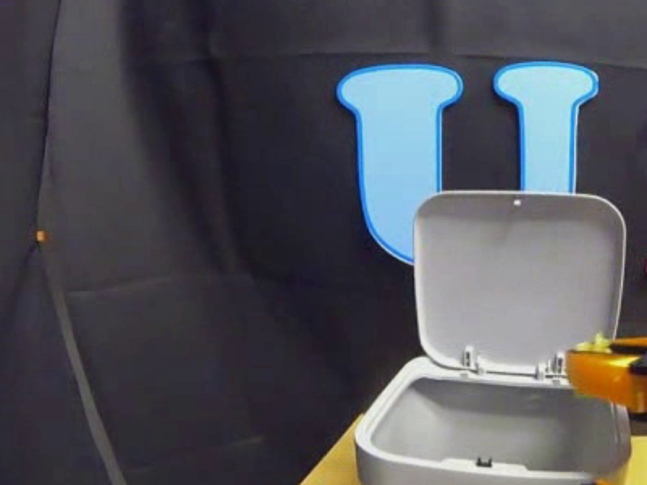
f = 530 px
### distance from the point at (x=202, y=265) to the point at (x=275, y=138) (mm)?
257 mm

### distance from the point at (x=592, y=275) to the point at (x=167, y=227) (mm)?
609 mm

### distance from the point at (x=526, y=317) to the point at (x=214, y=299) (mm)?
523 mm

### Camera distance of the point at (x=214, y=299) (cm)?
82.6 cm

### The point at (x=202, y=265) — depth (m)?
0.809 m

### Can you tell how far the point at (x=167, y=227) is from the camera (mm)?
781 mm

